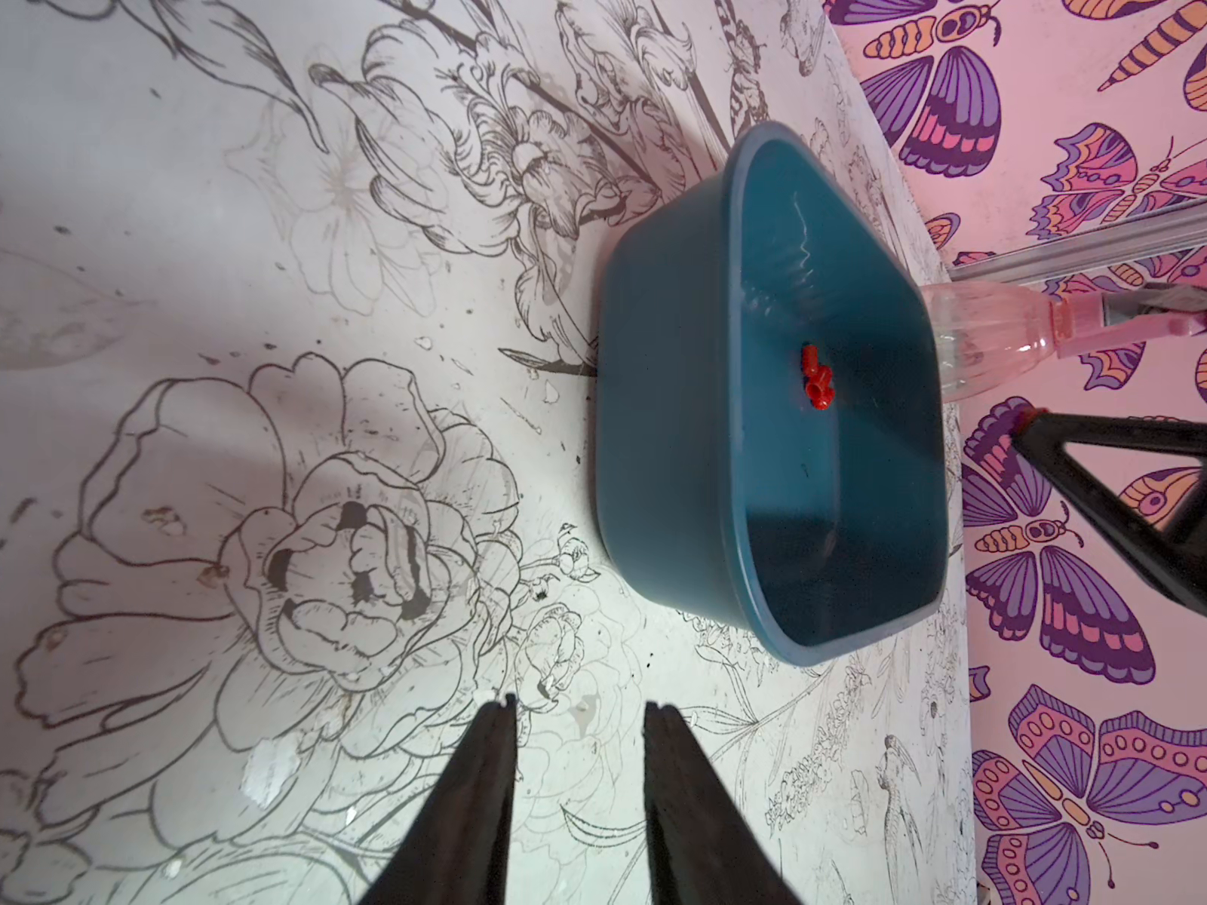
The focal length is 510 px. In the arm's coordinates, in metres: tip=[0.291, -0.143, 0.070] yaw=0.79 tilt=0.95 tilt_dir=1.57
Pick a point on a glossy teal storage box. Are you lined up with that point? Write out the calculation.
Glossy teal storage box: at (775, 513)
Spot straight below the gripper: (421, 667)
Error right in the picture ≈ 0.197 m
Error up in the picture ≈ 0.039 m
Picture right, in the arm's axes = (cos(yaw), sin(yaw)) = (cos(0.79), sin(0.79)) = (0.704, 0.710)
Picture up, in the arm's axes = (-sin(yaw), cos(yaw)) = (-0.710, 0.704)
Move = error right × picture right + error up × picture up = 0.197 × (0.704, 0.710) + 0.039 × (-0.710, 0.704) = (0.111, 0.167) m
New position = tip + move = (0.291, -0.143) + (0.111, 0.167) = (0.402, 0.024) m
Distance to move = √(0.111² + 0.167²) = 0.201 m
Lined up (within 0.02 m)? 0.201 ≥ 0.02, so no
